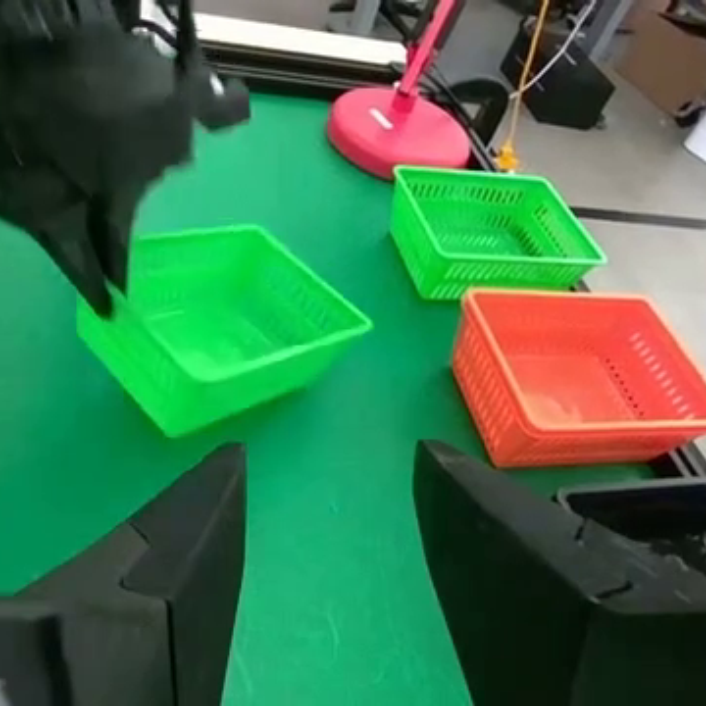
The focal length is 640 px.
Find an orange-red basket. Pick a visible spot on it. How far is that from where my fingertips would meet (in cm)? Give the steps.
Where the fingertips would meet: pixel (328, 465), depth ~ 10.9 cm
Orange-red basket: pixel (581, 379), depth ~ 46.6 cm
Ahead = object depth - fingertip depth = 46.6 - 10.9 = 35.7 cm
Right of the fingertips ~ 22.2 cm
Down from the fingertips ~ -0.2 cm
Straight-line distance = sqrt(ahead**2 + right**2 + down**2) = sqrt(35.7**2 + 22.2**2 + (-0.2)**2) = 42.0 cm
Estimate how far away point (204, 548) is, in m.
0.07
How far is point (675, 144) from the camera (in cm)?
307.3
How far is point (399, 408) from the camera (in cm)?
42.0
